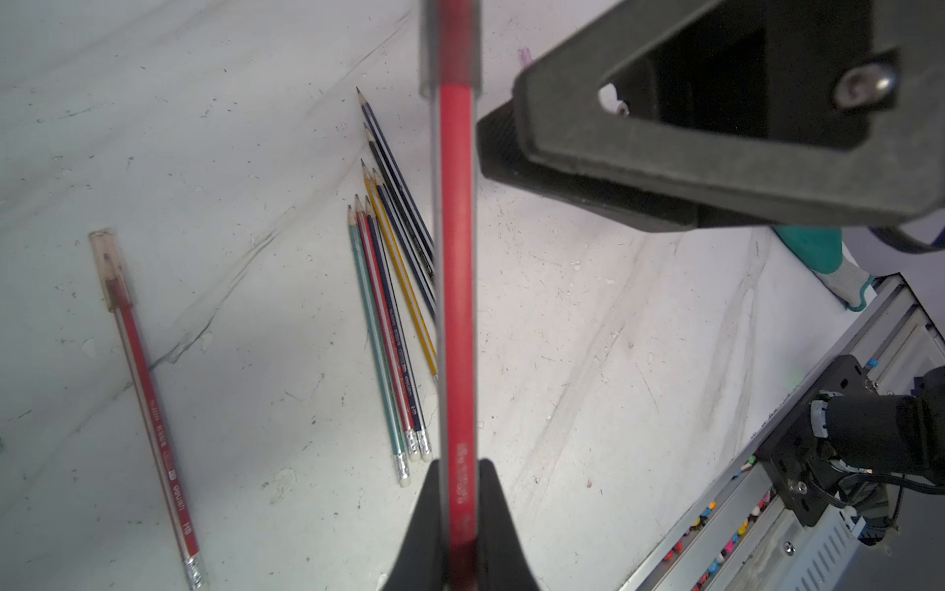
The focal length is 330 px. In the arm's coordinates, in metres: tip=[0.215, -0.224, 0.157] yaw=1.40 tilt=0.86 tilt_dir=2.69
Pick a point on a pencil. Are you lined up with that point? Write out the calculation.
Pencil: at (395, 434)
Going straight down, the gripper lands at: (401, 446)
Gap right in the picture ~ -0.004 m
Gap up in the picture ~ 0.007 m
Picture right, in the arm's axes = (cos(yaw), sin(yaw)) = (cos(1.40), sin(1.40)) = (0.170, 0.985)
Picture up, in the arm's axes = (-sin(yaw), cos(yaw)) = (-0.985, 0.170)
Move = gap right * picture right + gap up * picture up = -0.004 * (0.170, 0.985) + 0.007 * (-0.985, 0.170) = (-0.008, -0.003) m
New position = tip + move = (0.215, -0.224) + (-0.008, -0.003) = (0.207, -0.227) m
Length of the move = sqrt((-0.008)**2 + (-0.003)**2) = 0.009 m
Lined up (within 0.02 m)? 0.009 < 0.02, so yes
